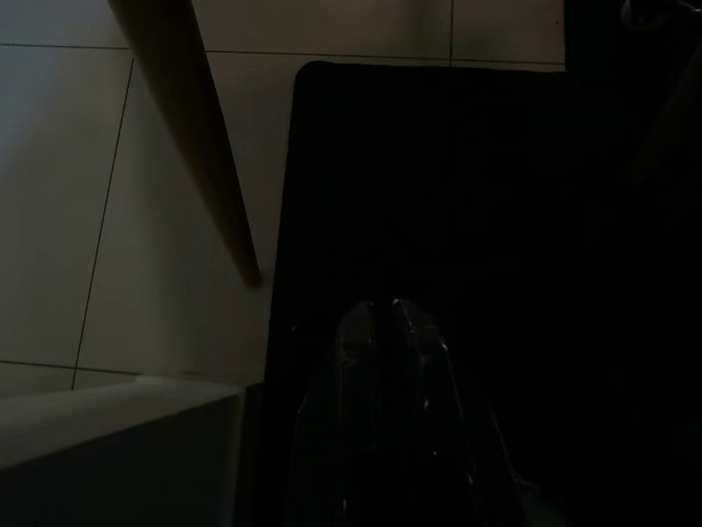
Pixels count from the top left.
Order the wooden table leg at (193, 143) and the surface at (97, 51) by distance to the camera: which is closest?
wooden table leg at (193, 143)
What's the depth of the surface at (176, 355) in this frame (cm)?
72.7
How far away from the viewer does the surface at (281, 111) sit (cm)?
81.7
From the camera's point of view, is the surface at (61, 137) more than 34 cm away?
Yes.
